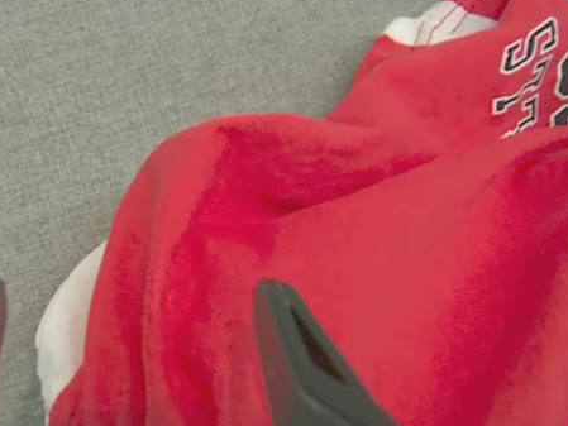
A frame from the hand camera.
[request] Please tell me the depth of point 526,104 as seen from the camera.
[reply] approx. 8.6 inches
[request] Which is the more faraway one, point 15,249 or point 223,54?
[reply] point 223,54
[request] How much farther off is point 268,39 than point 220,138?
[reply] approx. 3.7 inches
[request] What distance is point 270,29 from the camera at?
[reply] approx. 9.5 inches
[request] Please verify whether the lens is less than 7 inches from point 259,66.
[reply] no
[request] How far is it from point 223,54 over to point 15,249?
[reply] approx. 4.1 inches
